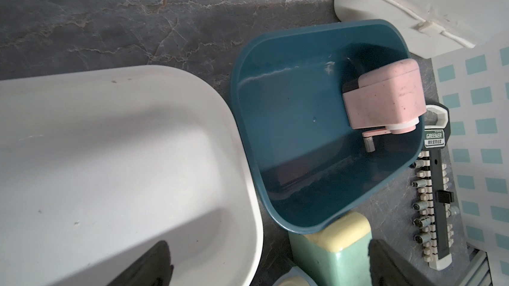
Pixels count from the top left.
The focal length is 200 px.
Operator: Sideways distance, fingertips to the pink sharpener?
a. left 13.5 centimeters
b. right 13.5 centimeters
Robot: b. right 13.5 centimeters
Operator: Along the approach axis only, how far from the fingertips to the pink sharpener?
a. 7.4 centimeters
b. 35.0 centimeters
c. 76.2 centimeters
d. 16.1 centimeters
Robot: d. 16.1 centimeters
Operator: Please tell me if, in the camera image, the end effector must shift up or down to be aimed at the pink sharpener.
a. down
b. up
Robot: b. up
